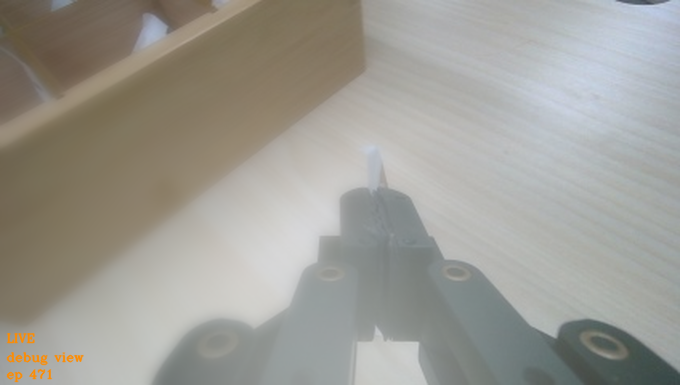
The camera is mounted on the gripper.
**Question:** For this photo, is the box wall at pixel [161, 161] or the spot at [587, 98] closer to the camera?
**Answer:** The box wall at pixel [161, 161].

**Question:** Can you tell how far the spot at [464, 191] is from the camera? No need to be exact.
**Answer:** 17 centimetres.

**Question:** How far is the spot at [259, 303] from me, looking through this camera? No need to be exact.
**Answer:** 15 centimetres.

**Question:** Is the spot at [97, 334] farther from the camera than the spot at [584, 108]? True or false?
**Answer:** False.

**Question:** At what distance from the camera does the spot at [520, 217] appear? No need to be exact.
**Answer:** 16 centimetres.

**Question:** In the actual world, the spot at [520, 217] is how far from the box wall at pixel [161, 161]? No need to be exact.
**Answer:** 17 centimetres.

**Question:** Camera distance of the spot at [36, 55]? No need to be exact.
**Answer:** 17 centimetres.

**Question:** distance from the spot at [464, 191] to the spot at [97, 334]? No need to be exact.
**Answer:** 18 centimetres.

